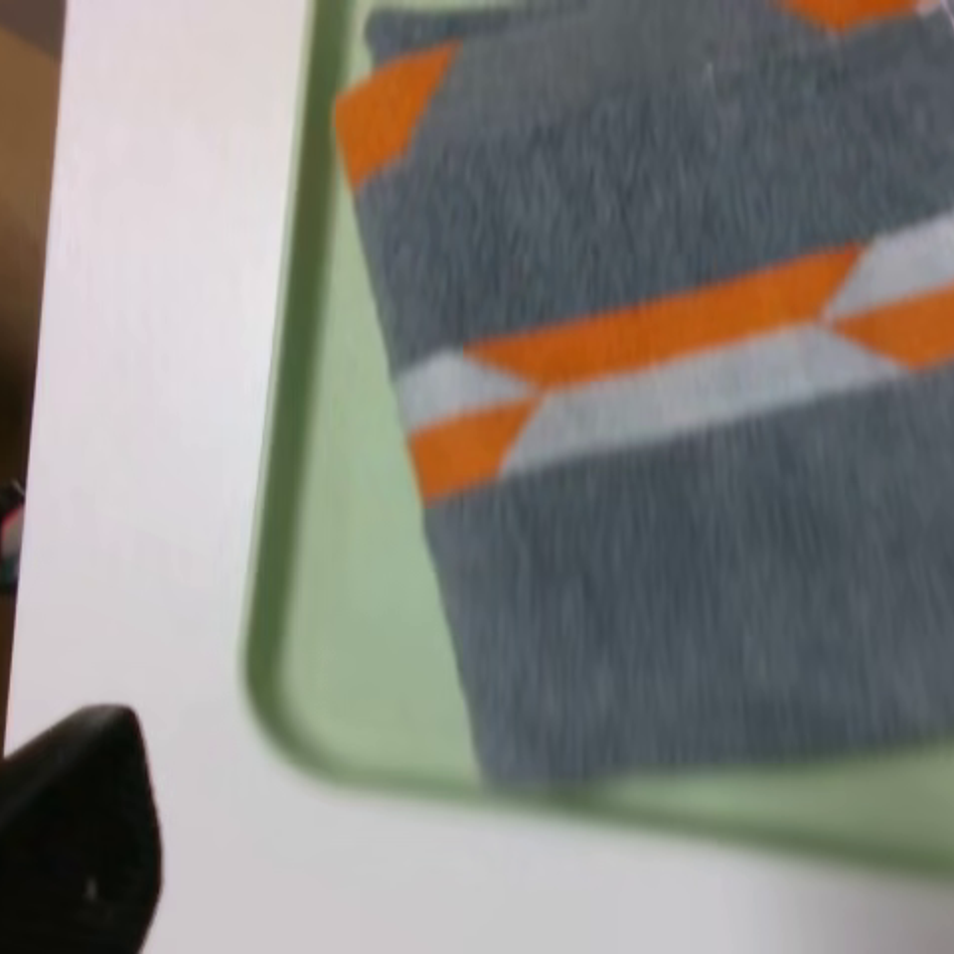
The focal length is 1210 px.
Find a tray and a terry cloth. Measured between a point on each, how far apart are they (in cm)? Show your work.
Tray: pixel (348, 656), depth: about 29.7 cm
Terry cloth: pixel (792, 477), depth: about 26.1 cm
Gap in the image plane: about 11.2 cm
Depth gap = 29.7 - 26.1 = 3.6 cm
Straight-line distance = sqrt(gap in the image plane^2 + depth gap^2) = sqrt(11.2^2 + 3.6^2) = 11.8 cm
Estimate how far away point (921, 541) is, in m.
0.252
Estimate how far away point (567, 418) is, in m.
0.275
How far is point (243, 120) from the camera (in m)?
0.327
